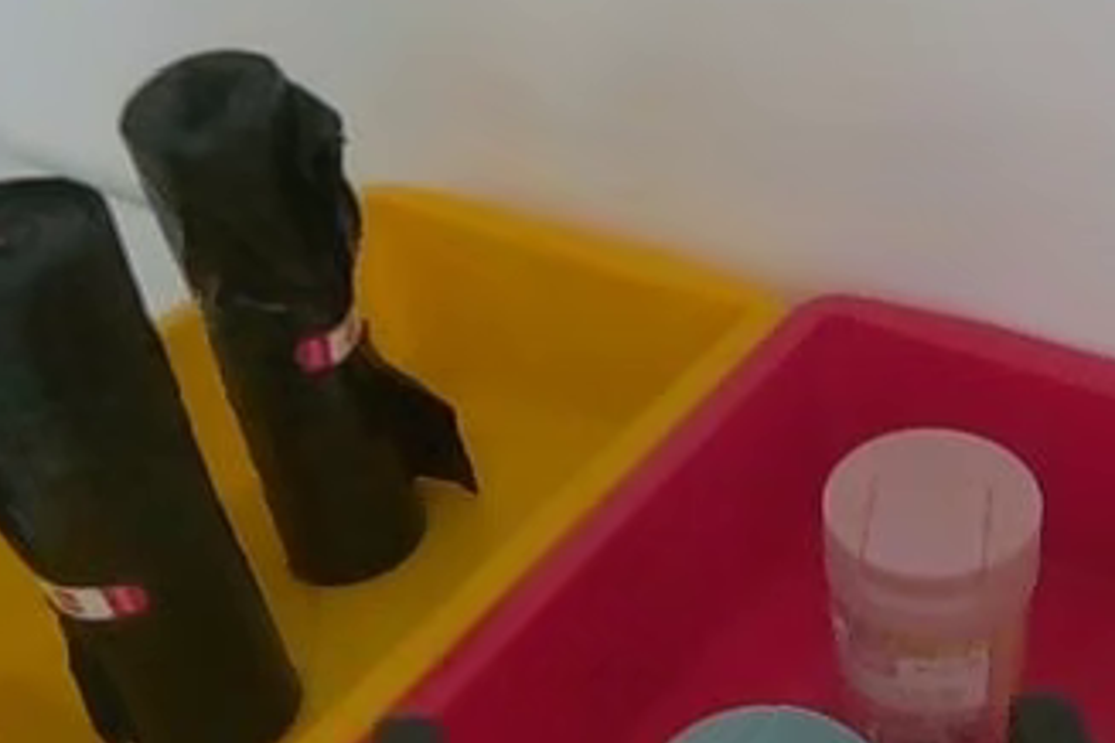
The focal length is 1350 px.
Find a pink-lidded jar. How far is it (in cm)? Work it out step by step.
Pixel: (929, 512)
Endpoints: (833, 606), (1028, 606)
Apparent size = 1028 - 833 = 195 px
Physical size ≈ 4.4 cm
Distance = focal length · physical size / apparent size = 1350 · 4.4 / 195 = 30.5 cm
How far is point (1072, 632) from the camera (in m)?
0.368
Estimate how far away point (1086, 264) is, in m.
0.352
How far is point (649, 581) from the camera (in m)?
0.345
